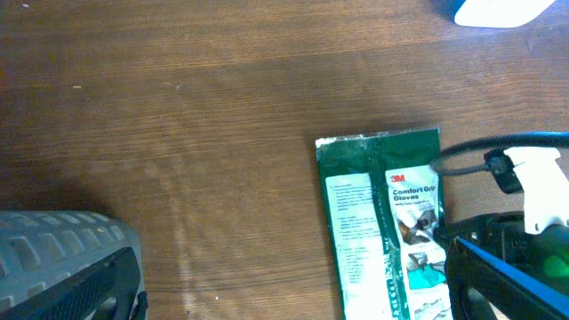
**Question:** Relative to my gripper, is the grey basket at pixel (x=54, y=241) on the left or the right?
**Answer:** left

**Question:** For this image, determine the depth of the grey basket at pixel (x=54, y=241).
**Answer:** 8.8 inches

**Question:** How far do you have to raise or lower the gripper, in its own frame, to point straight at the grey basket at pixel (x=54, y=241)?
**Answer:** down: 3.2 inches

